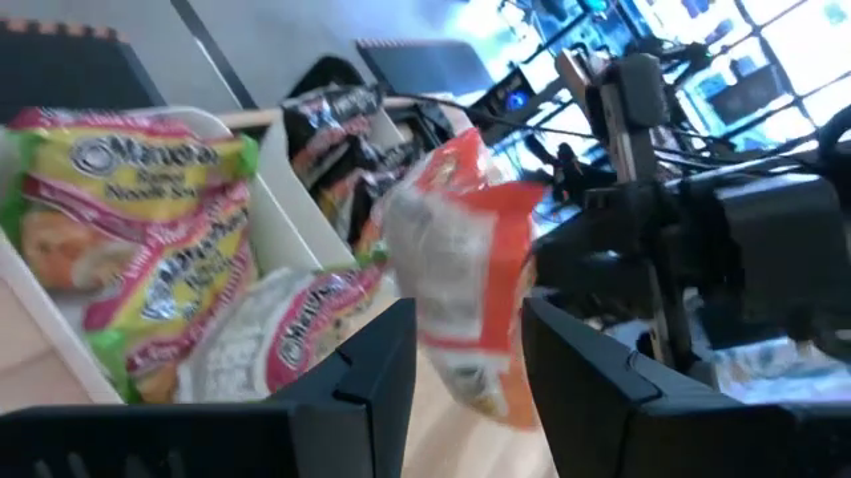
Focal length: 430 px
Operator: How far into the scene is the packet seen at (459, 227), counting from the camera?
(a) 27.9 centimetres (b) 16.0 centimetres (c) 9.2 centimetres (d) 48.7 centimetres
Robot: b
